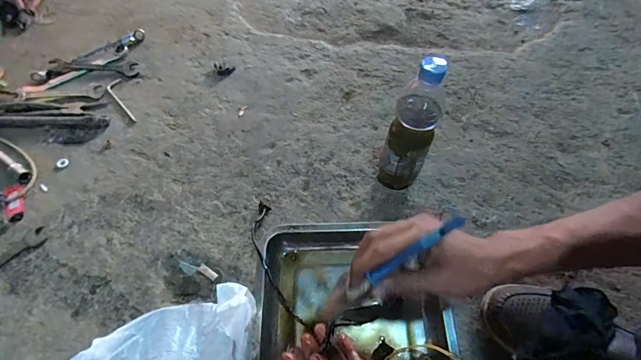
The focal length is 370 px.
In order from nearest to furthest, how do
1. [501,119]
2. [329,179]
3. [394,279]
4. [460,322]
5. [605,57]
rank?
[394,279]
[460,322]
[329,179]
[501,119]
[605,57]

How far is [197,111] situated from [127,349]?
1.402 feet

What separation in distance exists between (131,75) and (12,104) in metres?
0.210

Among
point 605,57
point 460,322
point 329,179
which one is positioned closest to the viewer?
point 460,322

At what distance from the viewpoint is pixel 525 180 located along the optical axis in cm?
64.4

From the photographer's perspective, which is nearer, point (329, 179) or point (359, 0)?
point (329, 179)

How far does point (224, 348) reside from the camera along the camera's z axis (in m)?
0.440

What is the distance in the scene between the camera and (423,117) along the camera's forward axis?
0.491 metres

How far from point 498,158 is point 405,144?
0.228 m

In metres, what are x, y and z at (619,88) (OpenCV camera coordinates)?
(0.599, -0.183, 0.739)

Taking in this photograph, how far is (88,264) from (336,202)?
39.4 cm

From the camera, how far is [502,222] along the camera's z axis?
1.978 ft

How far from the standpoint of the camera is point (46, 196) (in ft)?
2.000

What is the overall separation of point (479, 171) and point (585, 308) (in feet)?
0.878

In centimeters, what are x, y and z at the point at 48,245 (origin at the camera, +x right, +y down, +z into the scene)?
(-41.8, 10.0, 56.5)

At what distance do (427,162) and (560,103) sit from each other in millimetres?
312

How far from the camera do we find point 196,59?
0.789m

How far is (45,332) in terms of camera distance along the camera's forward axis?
0.508 metres

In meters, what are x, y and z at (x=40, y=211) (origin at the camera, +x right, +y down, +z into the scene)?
(-0.452, 0.050, 0.594)

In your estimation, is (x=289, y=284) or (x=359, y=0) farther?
(x=359, y=0)

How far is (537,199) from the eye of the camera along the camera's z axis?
0.621m

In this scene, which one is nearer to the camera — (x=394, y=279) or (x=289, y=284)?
(x=394, y=279)

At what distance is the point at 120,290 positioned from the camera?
54.1 cm
